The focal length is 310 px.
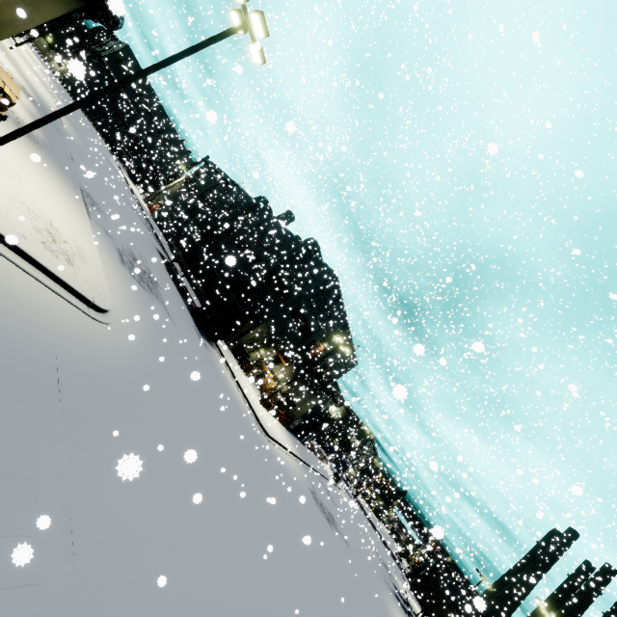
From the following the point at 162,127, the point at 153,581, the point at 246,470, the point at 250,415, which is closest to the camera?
the point at 153,581

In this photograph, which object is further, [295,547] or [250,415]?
[250,415]

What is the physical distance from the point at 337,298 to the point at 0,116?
33426 millimetres

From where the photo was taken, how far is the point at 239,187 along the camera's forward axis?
172ft

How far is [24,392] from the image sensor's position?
17.9 feet

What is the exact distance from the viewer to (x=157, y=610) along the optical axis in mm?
5141

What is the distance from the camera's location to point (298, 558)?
12.9 metres

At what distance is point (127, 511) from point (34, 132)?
20.2 metres

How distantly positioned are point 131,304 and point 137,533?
10.5 metres

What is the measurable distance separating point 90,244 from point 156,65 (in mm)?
7399

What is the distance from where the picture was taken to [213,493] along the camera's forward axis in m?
9.63

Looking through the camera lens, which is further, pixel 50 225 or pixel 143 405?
pixel 50 225

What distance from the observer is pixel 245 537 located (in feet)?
31.9

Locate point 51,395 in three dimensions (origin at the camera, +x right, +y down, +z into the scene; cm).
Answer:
(-501, 170, 602)

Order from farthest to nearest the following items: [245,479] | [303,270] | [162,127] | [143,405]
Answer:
1. [162,127]
2. [303,270]
3. [245,479]
4. [143,405]

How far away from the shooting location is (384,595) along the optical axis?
26.4 metres

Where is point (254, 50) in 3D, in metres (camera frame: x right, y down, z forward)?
(-2.06, -9.93, 11.88)

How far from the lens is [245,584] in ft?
26.3

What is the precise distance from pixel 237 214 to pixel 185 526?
1708 inches

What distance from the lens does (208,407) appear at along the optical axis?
14.8 m

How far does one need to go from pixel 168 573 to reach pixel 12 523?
3161 millimetres

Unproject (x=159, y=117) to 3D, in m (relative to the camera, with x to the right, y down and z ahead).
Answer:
(-34.79, -44.70, 72.06)

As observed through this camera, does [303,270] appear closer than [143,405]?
No
